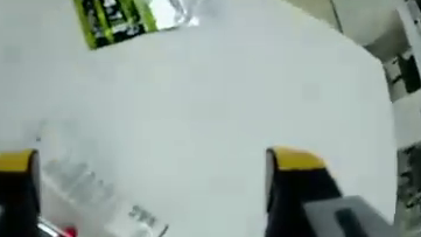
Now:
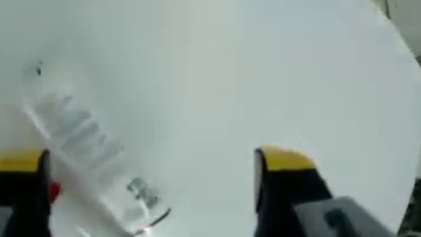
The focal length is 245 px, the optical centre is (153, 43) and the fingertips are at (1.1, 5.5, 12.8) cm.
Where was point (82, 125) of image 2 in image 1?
[82, 175]
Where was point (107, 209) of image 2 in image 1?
[114, 235]
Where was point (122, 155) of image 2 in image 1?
[121, 192]
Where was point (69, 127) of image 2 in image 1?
[72, 179]
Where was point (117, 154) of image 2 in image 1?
[116, 193]
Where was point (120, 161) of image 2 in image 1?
[120, 197]
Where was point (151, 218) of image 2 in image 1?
[154, 235]
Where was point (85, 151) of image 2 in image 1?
[89, 194]
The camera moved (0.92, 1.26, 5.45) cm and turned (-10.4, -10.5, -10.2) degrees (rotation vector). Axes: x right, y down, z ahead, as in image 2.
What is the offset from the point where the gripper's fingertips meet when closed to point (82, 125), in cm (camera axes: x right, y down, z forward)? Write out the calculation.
In image 1: (82, 175)
Lens distortion: too large to triangulate
Estimated depth ≈ 17.8 cm
Right of the camera ≈ -5.5 cm
Down from the camera ≈ 6.4 cm
Offset = (right, down, depth) − fingertips = (-5.5, 6.4, 17.8) − (1.1, 5.5, 12.8) = (-6.6, 0.9, 5.0) cm
Between the fingers? no
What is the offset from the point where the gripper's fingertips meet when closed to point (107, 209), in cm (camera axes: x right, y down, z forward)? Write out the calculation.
In image 1: (114, 235)
Lens distortion: too large to triangulate
Estimated depth ≈ 14.9 cm
Right of the camera ≈ -3.4 cm
Down from the camera ≈ 12.3 cm
Offset = (right, down, depth) − fingertips = (-3.4, 12.3, 14.9) − (1.1, 5.5, 12.8) = (-4.5, 6.8, 2.1) cm
Between the fingers? no
